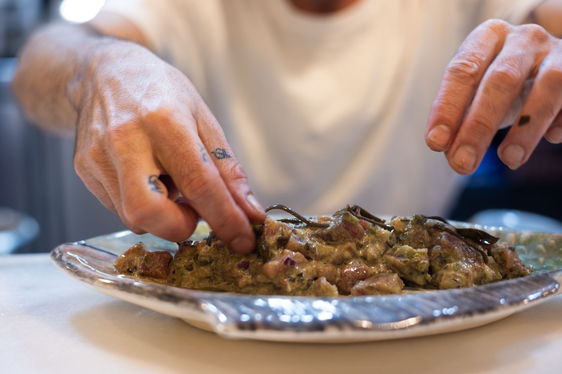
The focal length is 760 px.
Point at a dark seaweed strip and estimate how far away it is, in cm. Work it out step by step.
Position in the image: (296, 215)
Opposite edges: (268, 206), (328, 226)
Span in pixels = √((328 - 268)² + (226 - 206)²) = 63 px
Physical span ≈ 3.9 cm
Distance = focal length × physical span / span in pixels = 760 × 3.9 / 63 = 47.0 cm
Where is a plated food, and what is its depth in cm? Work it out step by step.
Position in the image: (336, 258)
Opposite edges: (114, 264), (516, 253)
Span in pixels = √((516 - 114)² + (264 - 253)²) = 402 px
Physical span ≈ 23.5 cm
Distance = focal length × physical span / span in pixels = 760 × 23.5 / 402 = 44.4 cm
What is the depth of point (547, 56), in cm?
47.0
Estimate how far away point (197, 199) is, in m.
0.41
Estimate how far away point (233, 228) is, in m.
0.43
